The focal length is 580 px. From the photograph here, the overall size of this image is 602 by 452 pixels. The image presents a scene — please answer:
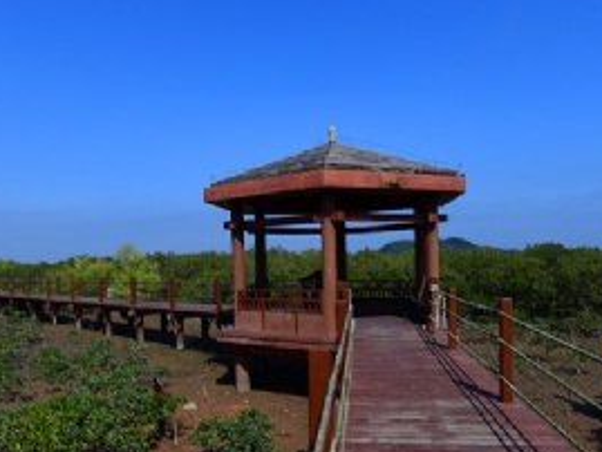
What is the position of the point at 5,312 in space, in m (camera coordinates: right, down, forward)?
(-15.19, 4.55, 29.31)

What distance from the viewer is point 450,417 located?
6.01 meters

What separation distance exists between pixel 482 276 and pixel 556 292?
3450mm

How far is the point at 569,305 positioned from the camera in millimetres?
23836

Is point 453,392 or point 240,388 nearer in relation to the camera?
point 453,392

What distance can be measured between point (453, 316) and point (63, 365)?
10189 millimetres

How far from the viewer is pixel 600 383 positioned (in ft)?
48.8

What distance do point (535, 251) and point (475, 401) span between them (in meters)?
24.7

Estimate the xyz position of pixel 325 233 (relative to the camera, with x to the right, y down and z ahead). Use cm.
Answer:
(47, 20, 1097)

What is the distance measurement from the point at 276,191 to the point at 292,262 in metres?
29.4

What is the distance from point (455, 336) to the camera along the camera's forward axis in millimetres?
9482

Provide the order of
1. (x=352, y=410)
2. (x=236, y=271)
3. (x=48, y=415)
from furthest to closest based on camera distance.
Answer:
(x=236, y=271), (x=48, y=415), (x=352, y=410)

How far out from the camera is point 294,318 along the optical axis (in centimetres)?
1139

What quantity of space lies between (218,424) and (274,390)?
4.56 m

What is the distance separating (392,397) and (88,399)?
18.5ft

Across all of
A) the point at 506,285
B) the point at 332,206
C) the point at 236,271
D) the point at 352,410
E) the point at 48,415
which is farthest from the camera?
the point at 506,285

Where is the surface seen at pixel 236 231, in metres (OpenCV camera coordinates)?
(-1.45, 0.18, 12.93)

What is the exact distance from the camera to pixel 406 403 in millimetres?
6551

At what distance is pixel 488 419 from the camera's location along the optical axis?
5927 mm

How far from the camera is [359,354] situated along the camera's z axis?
31.2 feet

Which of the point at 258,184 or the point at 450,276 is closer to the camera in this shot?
the point at 258,184

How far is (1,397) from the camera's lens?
1198 cm
